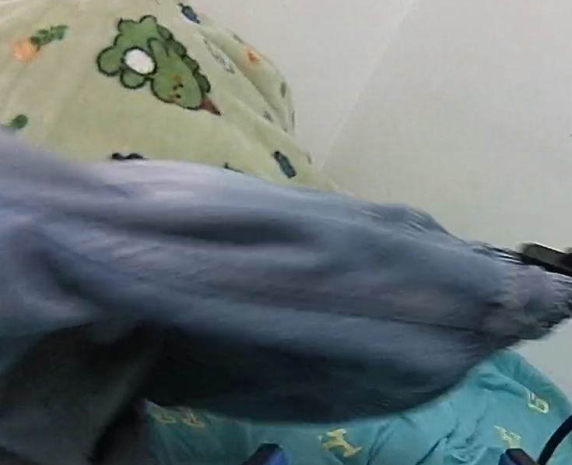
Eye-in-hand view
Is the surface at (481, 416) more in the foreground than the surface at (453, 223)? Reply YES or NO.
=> YES
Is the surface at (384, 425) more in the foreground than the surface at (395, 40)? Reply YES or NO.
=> YES
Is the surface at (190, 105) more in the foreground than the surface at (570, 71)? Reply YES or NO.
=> YES
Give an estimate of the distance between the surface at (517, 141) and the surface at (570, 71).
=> approx 17.0 cm
